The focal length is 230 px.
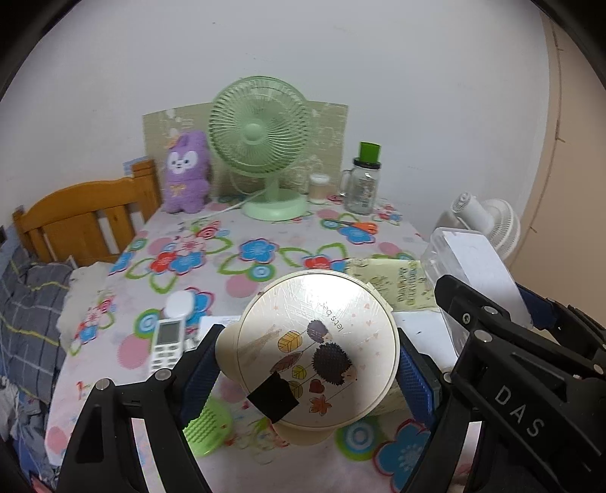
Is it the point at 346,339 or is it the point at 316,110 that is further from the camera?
the point at 316,110

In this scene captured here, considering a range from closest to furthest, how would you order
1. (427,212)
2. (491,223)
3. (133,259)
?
(133,259) < (491,223) < (427,212)

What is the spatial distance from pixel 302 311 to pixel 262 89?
41.5 centimetres

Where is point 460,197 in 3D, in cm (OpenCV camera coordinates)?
(53.4, -23.4, 64.8)

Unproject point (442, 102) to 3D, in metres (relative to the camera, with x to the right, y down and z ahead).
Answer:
(0.450, -0.531, 0.524)

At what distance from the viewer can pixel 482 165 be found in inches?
26.41

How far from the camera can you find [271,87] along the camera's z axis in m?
0.33

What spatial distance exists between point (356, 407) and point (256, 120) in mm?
434

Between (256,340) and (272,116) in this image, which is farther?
(272,116)

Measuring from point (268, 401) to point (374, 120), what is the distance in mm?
713

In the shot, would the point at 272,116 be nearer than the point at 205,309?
No

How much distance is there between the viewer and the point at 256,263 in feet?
1.32

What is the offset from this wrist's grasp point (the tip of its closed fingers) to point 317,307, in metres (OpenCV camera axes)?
(0.005, -0.017, -0.033)

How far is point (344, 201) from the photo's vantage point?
1.962ft

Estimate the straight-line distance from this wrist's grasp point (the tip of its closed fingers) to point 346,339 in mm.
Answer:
41

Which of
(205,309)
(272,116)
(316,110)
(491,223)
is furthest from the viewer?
(491,223)

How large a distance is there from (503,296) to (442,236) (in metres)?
0.06

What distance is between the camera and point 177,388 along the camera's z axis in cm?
6.3

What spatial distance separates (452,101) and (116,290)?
104.1 centimetres

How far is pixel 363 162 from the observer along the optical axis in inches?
20.16

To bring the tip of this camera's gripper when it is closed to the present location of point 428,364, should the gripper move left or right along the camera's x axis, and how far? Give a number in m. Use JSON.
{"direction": "right", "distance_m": 0.048}

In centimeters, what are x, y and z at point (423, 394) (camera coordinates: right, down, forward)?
(4.1, 4.5, 6.5)

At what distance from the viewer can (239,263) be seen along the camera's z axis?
1.309 ft

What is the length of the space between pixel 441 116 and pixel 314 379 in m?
0.84

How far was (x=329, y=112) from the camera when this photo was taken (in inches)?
21.33

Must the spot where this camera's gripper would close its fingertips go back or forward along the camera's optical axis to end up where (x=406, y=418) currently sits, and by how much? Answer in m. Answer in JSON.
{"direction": "forward", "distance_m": 0.070}

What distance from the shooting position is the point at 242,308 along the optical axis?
32.0 centimetres
